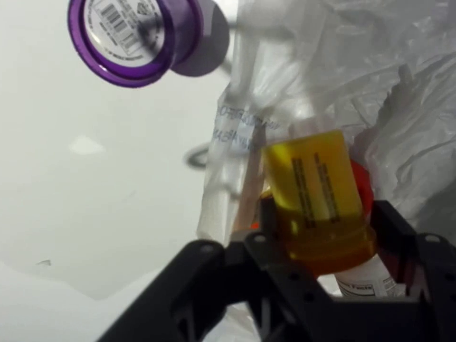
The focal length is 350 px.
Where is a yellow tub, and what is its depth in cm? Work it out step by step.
Pixel: (319, 190)
Opposite edges: (295, 139), (335, 272)
Apparent size = √((335 − 295)² + (272 − 139)²) = 139 px
Real size ≈ 6.0 cm
Depth = focal length × real size / apparent size = 350 × 6.0 / 139 = 15.1 cm
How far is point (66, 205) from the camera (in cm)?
27.4
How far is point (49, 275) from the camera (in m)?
0.32
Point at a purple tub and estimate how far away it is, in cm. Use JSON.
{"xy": [122, 33], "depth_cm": 14.9}
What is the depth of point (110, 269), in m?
0.30
